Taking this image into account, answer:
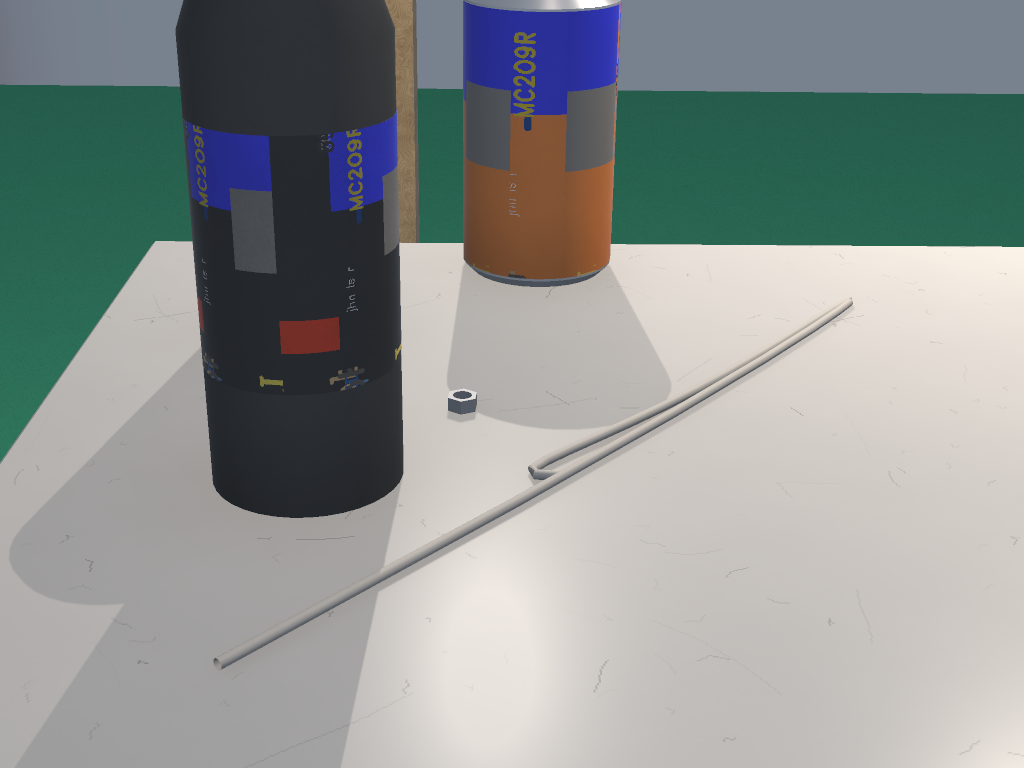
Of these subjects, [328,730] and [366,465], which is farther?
[366,465]

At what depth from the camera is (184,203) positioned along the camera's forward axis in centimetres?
347.6

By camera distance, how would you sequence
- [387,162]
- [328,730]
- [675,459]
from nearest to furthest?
[328,730]
[387,162]
[675,459]

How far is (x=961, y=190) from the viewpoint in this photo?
3.683m

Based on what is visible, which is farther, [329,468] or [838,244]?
[838,244]

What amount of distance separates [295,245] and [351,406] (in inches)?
2.07

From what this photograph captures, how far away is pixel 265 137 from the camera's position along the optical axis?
1.199 ft

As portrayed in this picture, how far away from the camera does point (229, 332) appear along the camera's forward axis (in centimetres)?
39.3

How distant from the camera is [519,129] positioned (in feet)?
1.867

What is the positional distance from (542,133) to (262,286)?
8.52 inches

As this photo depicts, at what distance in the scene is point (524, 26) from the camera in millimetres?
552

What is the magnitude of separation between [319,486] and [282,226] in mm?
80

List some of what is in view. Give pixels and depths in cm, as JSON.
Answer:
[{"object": "nut", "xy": [462, 401], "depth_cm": 47.8}]

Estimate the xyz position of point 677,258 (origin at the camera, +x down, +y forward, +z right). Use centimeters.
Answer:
(-5.8, 63.8, 7.6)

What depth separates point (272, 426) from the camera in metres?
0.400

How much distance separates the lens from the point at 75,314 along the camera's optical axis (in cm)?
276.2

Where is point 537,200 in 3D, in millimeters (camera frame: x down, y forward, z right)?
(-77, 580, 11)

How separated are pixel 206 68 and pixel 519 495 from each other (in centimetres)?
15.3
